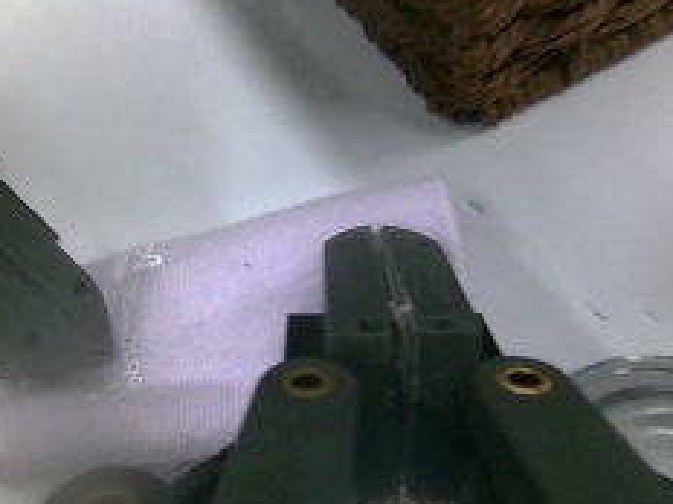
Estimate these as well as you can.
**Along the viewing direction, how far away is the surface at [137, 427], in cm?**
10.0cm

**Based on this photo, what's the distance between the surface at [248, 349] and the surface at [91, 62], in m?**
0.129m

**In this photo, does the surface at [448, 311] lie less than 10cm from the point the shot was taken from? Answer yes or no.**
Yes

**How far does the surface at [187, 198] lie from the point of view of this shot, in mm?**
158mm

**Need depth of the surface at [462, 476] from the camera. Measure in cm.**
7.1cm

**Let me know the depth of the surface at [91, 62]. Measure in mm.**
188mm

